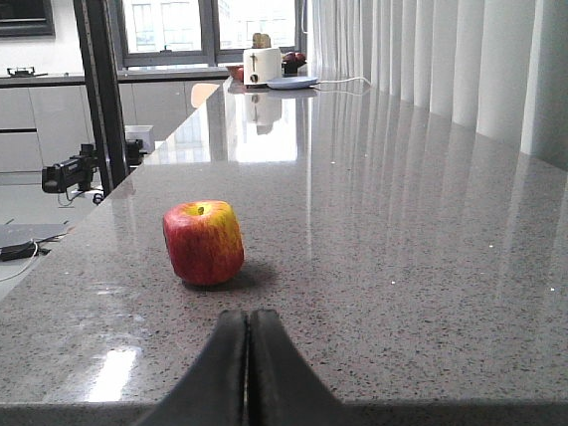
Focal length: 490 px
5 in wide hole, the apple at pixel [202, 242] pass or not Yes
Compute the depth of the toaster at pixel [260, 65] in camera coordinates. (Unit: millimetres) Looks like 2207 mm.
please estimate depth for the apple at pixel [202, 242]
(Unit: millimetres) Somewhere near 400 mm.
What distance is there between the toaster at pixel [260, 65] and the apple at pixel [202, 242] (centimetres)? Close to 194.8 cm.
